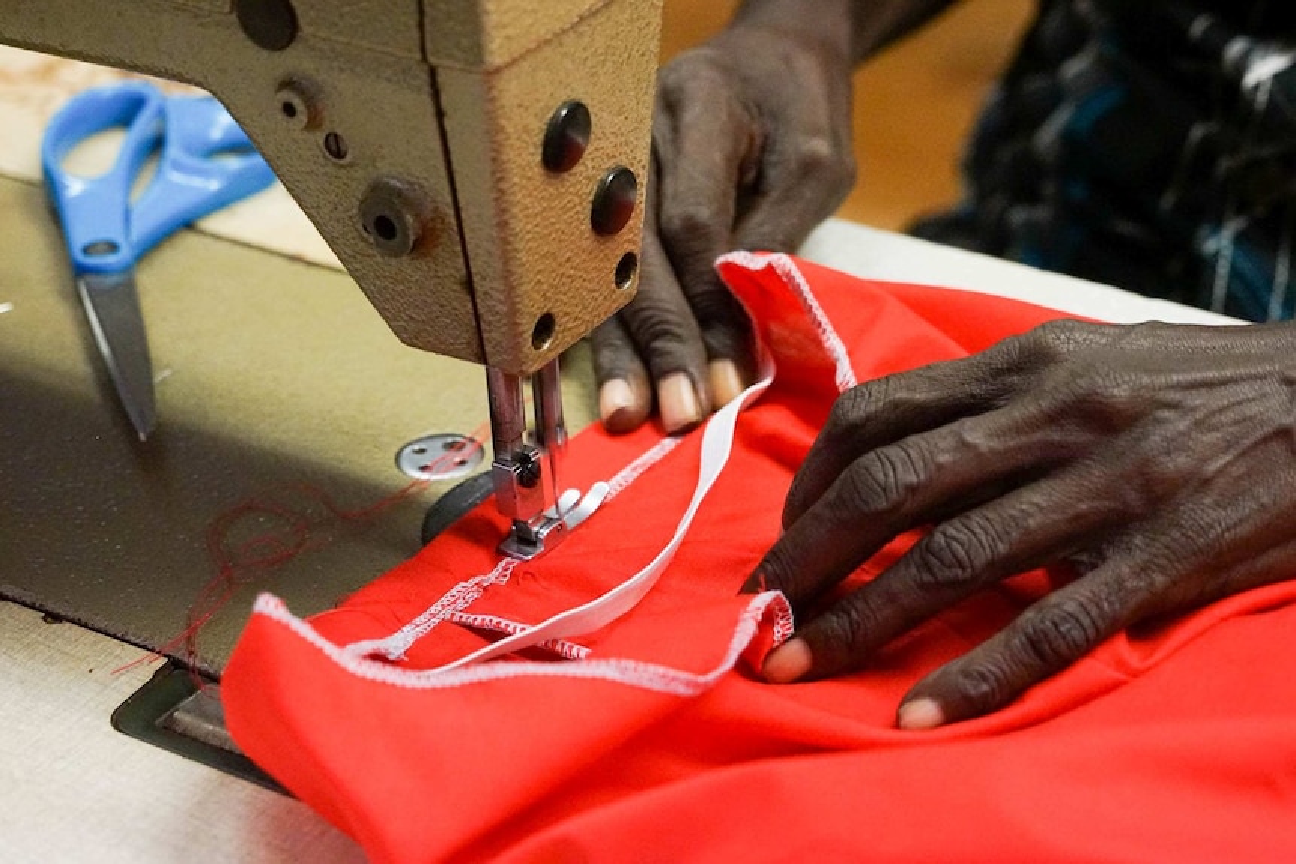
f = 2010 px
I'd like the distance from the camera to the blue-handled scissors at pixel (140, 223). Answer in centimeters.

~87.1 cm

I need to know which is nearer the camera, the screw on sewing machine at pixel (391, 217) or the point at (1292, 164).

the screw on sewing machine at pixel (391, 217)

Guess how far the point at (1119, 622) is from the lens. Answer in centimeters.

~61.2 cm

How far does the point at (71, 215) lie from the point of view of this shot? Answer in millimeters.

~868 mm

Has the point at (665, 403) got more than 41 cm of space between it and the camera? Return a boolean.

true

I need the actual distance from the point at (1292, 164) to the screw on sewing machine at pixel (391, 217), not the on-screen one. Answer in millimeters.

~546 mm

